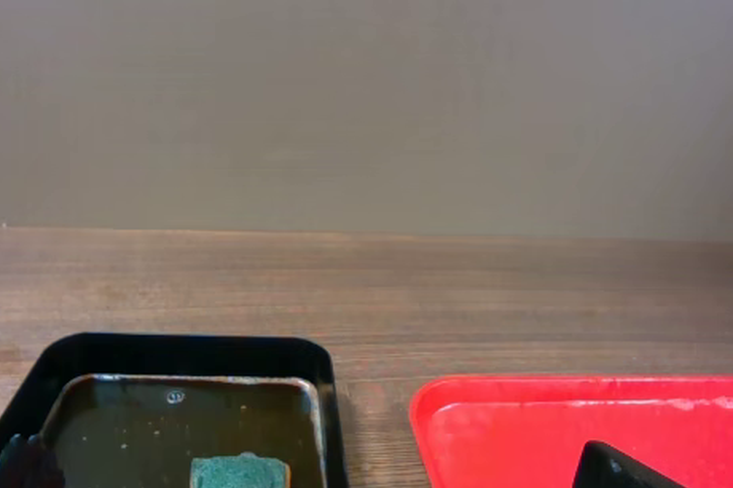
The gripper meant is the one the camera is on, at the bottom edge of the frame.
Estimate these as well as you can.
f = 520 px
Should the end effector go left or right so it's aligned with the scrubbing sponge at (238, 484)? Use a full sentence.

Aligning the TCP with the scrubbing sponge at (238, 484) requires a shift to the left.

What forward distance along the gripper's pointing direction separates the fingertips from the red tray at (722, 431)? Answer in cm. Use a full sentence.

Depth-wise, along the approach, the red tray at (722, 431) lies in front of the fingers by 21.3 centimeters.

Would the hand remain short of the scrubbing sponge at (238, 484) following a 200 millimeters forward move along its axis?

No

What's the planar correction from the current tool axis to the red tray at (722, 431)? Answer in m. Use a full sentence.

Aligning the claw with the red tray at (722, 431) in the gripper's own frame takes 0.288 meters to the right and 0.180 meters down.

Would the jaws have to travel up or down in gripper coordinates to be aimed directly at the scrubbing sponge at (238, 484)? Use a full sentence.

To aim directly at the scrubbing sponge at (238, 484), the end effector must shift, in its own frame, down.

